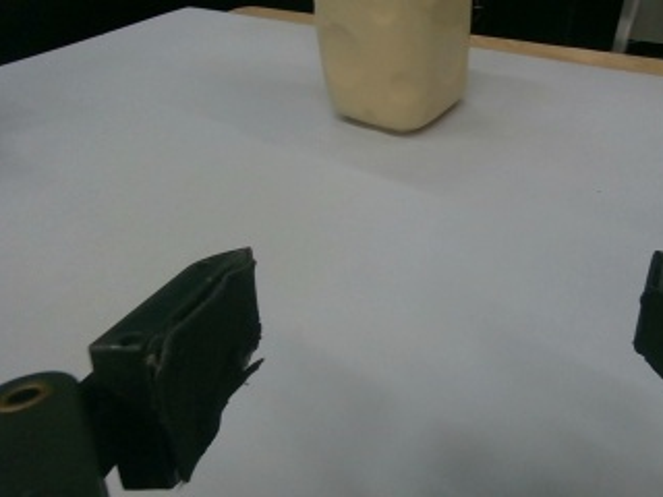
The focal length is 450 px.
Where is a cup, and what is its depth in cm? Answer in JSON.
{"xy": [394, 61], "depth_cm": 26.7}
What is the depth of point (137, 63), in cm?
45.1
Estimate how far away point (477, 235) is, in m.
0.226
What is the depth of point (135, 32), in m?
0.536
